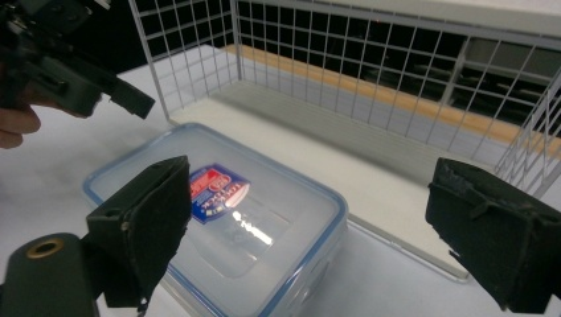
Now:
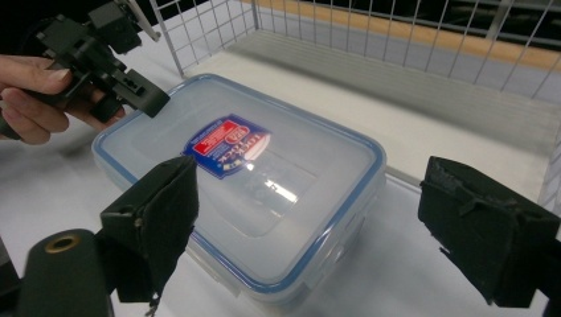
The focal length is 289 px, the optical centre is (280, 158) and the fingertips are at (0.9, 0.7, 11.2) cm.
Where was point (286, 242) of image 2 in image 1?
[260, 283]
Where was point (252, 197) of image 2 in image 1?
[231, 241]
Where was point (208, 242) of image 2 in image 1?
[188, 281]
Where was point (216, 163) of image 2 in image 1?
[199, 208]
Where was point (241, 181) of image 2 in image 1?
[222, 226]
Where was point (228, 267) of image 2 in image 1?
[206, 306]
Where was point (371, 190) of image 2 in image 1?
[334, 238]
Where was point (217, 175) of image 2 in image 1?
[201, 219]
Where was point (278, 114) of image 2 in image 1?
[256, 165]
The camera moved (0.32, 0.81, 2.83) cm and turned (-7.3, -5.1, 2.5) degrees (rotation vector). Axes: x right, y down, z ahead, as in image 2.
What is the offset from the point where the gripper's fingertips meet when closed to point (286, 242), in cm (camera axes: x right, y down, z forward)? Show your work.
Same point in image 1: (260, 283)
Lens distortion: small
With the camera's turn undone = (260, 283) rotated by (7.3, 5.1, -2.5) degrees = (291, 241)
Shift in x = 291 - 286 = 5 px, too small to triangulate
Depth by eye ≈ 14.4 cm
Right of the camera = (x - centre x) · depth / focal length = (286 - 280) · 14.4 / 289 = 0.3 cm
Down from the camera = (y - centre y) · depth / focal length = (242 - 158) · 14.4 / 289 = 4.2 cm
From the fingertips = (right, down, depth) - fingertips = (0.3, 4.2, 14.4) - (0.9, 0.7, 11.2) = (-0.6, 3.5, 3.2) cm
Would closing now pinch that exact spot? no
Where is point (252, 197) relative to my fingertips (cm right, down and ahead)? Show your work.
Same point in image 1: (231, 241)
Lens distortion: small
With the camera's turn undone = (231, 241) rotated by (7.3, 5.1, -2.5) degrees = (261, 203)
Shift in x = 261 - 252 = 9 px, too small to triangulate
Depth by eye ≈ 16.5 cm
Right of the camera = (x - centre x) · depth / focal length = (252 - 280) · 16.5 / 289 = -1.6 cm
Down from the camera = (y - centre y) · depth / focal length = (197 - 158) · 16.5 / 289 = 2.2 cm
From the fingertips = (right, down, depth) - fingertips = (-1.6, 2.2, 16.5) - (0.9, 0.7, 11.2) = (-2.5, 1.5, 5.3) cm
Would closing now pinch that exact spot? no
